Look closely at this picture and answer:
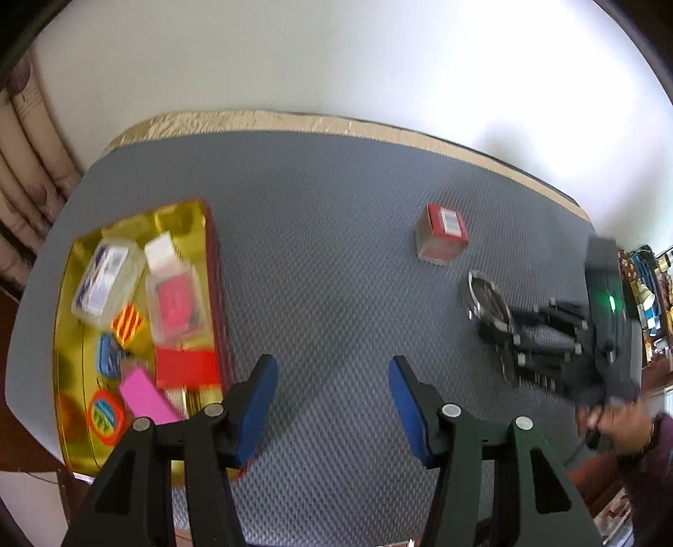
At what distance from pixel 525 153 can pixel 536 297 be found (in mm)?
419

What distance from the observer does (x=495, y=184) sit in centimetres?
33.9

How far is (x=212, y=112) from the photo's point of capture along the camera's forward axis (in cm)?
34.4

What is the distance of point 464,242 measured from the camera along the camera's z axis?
0.724 ft

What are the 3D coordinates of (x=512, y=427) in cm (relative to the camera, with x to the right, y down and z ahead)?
(6.1, 4.6, 6.1)

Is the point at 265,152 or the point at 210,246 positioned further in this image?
the point at 265,152

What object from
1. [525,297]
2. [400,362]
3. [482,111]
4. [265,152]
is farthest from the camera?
[482,111]

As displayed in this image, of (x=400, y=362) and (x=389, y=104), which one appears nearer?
(x=400, y=362)

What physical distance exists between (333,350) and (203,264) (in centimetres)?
14.3

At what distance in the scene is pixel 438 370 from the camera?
20.7 cm

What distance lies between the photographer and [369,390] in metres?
0.195

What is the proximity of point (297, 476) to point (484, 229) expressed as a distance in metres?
0.344

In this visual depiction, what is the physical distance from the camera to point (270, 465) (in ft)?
0.531

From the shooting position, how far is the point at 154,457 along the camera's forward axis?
0.052 metres

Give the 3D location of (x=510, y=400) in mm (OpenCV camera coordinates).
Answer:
(183, 113, 197)

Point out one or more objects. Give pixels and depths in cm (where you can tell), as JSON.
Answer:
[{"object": "clip", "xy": [484, 294], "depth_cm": 24.2}, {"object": "red box", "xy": [442, 235], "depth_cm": 22.2}, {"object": "grey mat", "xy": [328, 252], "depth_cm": 24.4}, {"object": "gold tin tray", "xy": [67, 320]}]

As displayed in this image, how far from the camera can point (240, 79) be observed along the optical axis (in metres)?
0.351

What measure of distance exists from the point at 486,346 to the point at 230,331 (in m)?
0.242
